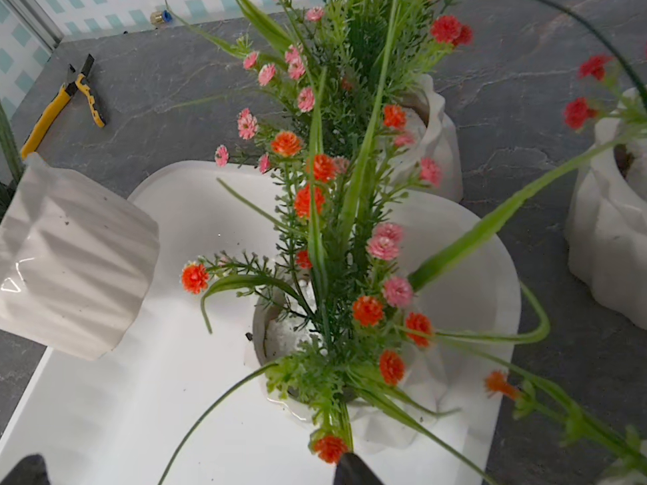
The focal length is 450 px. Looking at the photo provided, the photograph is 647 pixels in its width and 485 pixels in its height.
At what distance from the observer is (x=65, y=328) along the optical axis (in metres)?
0.205

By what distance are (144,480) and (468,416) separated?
0.217 meters

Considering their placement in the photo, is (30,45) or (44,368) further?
(30,45)

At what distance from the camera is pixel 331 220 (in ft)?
0.528

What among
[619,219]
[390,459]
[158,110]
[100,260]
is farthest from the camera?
[158,110]

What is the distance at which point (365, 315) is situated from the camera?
0.515ft

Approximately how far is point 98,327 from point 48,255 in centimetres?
4.7

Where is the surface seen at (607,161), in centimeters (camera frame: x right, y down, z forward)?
(11.4, -3.2, 23.1)

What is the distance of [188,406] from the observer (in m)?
0.305

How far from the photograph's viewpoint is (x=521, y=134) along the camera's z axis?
0.338 metres

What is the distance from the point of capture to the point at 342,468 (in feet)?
0.317

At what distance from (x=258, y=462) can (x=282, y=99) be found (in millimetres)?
201

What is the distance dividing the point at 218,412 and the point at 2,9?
0.760 m

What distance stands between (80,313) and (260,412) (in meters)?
0.136

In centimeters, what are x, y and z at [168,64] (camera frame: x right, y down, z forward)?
(-19.2, -21.0, 53.0)

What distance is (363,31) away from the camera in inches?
8.66

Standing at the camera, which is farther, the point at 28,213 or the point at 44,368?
the point at 44,368

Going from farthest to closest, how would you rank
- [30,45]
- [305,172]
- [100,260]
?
[30,45] > [100,260] > [305,172]

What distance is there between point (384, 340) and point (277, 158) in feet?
0.217

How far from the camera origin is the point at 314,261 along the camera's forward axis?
0.521ft

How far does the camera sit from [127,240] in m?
0.223

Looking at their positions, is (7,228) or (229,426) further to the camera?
(229,426)

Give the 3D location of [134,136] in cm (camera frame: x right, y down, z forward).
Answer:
(-21.8, -11.7, 48.6)
